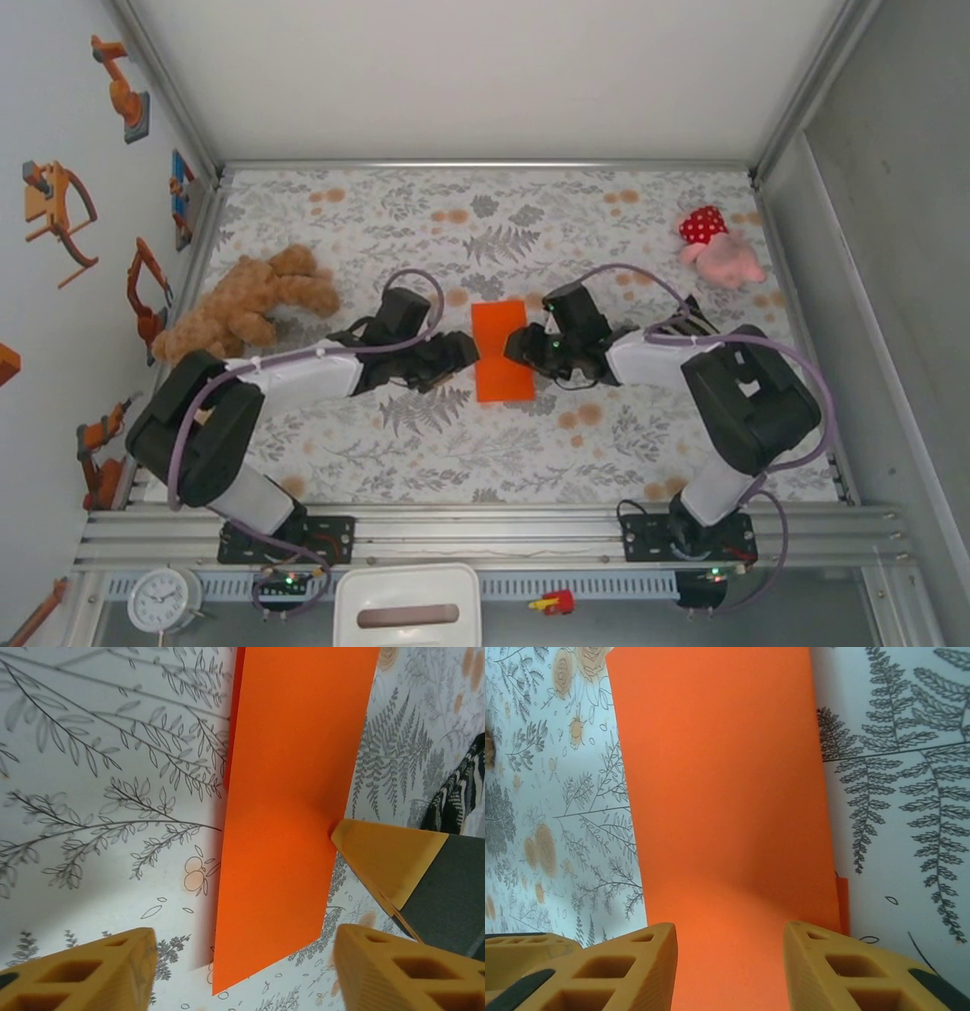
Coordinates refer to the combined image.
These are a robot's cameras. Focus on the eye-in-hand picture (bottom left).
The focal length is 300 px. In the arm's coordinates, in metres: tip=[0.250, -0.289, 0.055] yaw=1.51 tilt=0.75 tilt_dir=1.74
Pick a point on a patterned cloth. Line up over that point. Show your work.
Patterned cloth: at (114, 798)
Going straight down, the gripper lands at: (172, 890)
Offset right in the picture ≈ -0.020 m
Offset up in the picture ≈ 0.042 m
Picture right, in the arm's axes = (cos(yaw), sin(yaw)) = (cos(1.51), sin(1.51)) = (0.061, 0.998)
Picture up, in the arm's axes = (-sin(yaw), cos(yaw)) = (-0.998, 0.061)
Move = offset right * picture right + offset up * picture up = -0.020 * (0.061, 0.998) + 0.042 * (-0.998, 0.061) = (-0.043, -0.017) m
Target = tip + move = (0.250, -0.289) + (-0.043, -0.017) = (0.207, -0.306) m
Distance to move = sqrt((-0.043)^2 + (-0.017)^2) = 0.046 m
Lined up to begin with (within 0.02 m)? 0.046 >= 0.02, so no
